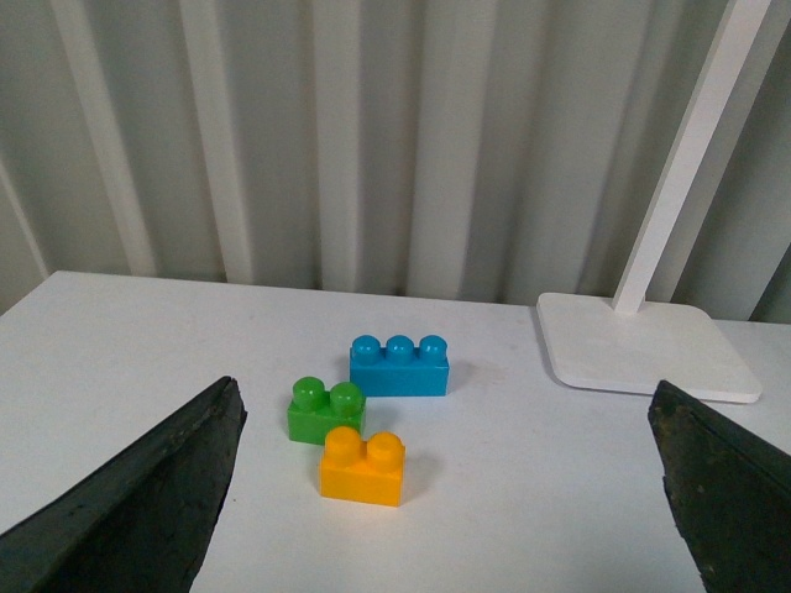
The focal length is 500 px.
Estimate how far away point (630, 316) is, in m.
0.620
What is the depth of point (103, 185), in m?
0.662
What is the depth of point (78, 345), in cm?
54.2
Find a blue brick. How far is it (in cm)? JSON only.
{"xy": [397, 370], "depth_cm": 47.4}
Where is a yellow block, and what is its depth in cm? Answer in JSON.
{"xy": [359, 470], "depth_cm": 37.4}
